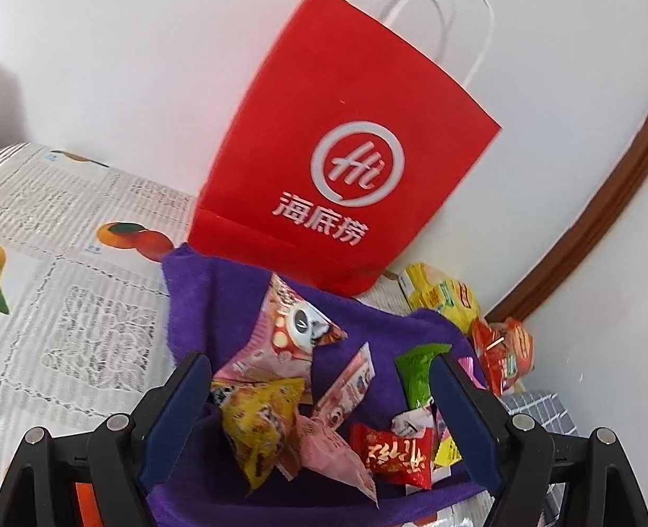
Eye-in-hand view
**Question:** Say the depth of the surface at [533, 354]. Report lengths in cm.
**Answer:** 50

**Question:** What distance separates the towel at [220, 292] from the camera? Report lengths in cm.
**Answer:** 26

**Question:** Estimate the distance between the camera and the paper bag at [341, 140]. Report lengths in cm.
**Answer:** 26

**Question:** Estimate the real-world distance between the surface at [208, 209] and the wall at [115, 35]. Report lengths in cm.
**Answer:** 24

